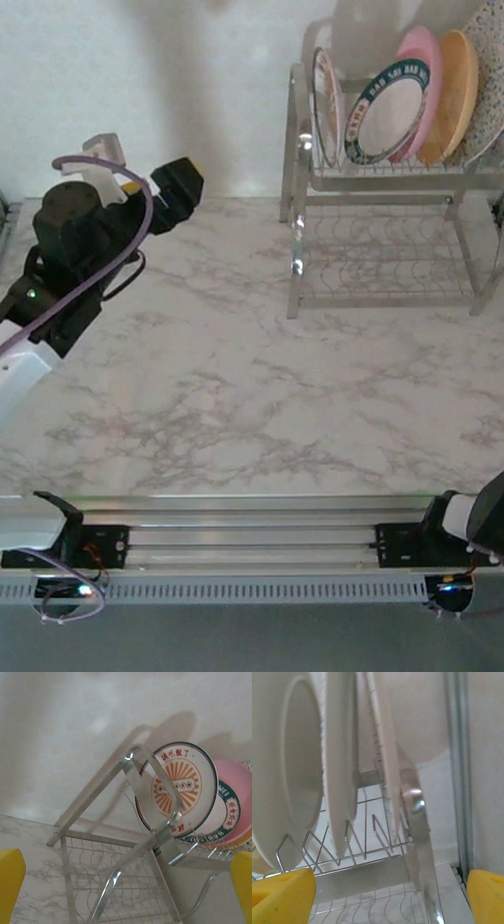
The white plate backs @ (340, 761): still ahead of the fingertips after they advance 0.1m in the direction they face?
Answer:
no
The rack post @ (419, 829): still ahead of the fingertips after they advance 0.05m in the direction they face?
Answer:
yes
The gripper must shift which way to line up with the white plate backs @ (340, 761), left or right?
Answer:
left
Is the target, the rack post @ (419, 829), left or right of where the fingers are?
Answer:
right
